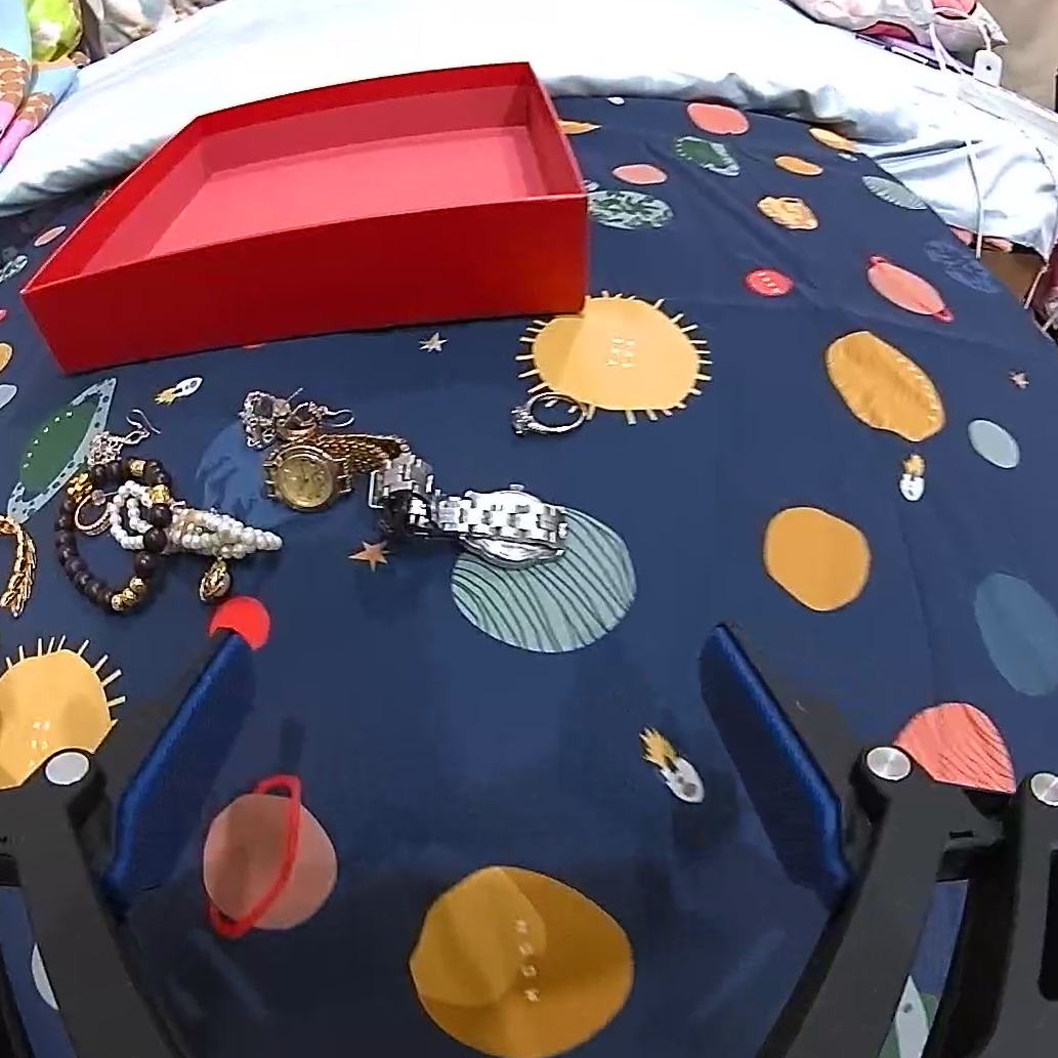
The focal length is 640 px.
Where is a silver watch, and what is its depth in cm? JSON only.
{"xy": [506, 525], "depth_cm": 17.4}
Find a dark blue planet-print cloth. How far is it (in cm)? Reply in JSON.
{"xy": [836, 448], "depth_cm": 19.1}
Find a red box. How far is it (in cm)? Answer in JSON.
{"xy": [341, 170], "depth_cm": 36.8}
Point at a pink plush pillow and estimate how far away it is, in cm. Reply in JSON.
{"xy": [887, 3], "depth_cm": 60.7}
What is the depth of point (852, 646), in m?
0.146
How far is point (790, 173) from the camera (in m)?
0.339
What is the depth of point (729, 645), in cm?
10.1
